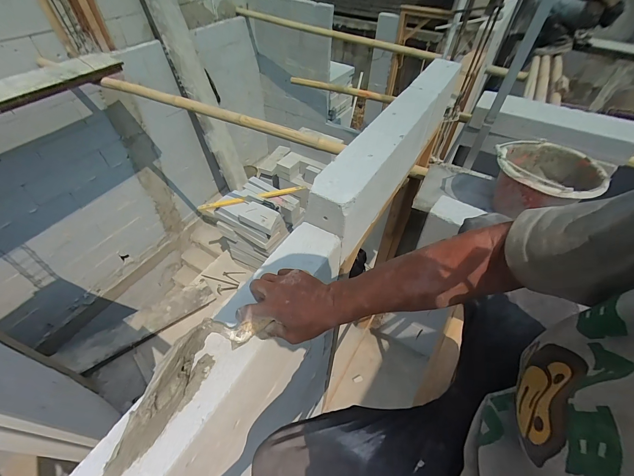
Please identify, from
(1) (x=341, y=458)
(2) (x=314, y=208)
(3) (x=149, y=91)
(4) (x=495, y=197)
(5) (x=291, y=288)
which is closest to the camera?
(5) (x=291, y=288)

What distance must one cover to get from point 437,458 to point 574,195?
32.23 inches

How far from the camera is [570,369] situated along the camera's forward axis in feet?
0.84

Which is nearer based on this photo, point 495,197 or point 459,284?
point 459,284

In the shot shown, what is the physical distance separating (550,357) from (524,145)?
37.48 inches

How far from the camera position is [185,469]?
0.38 m

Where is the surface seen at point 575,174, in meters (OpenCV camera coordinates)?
(0.874, -0.215, 0.978)

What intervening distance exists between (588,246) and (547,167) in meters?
0.98

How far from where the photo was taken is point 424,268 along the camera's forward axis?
0.34 meters

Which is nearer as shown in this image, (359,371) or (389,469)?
(389,469)

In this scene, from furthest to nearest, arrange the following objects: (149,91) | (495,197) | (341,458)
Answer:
(149,91), (495,197), (341,458)

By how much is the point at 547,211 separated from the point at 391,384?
2.56 meters

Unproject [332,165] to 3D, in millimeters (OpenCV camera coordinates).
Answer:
(33, -156, 626)

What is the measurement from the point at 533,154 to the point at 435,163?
1.455ft

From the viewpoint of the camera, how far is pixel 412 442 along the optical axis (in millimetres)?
408

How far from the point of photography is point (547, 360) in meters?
0.28

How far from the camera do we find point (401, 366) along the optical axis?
8.198ft

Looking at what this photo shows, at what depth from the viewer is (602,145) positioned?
1148 millimetres

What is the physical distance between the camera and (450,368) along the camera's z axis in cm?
75.7

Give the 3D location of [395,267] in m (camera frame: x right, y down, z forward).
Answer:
(0.097, 0.037, 0.359)

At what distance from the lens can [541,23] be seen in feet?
3.09

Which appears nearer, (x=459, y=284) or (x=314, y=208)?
(x=459, y=284)

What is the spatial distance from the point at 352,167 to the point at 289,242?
209mm
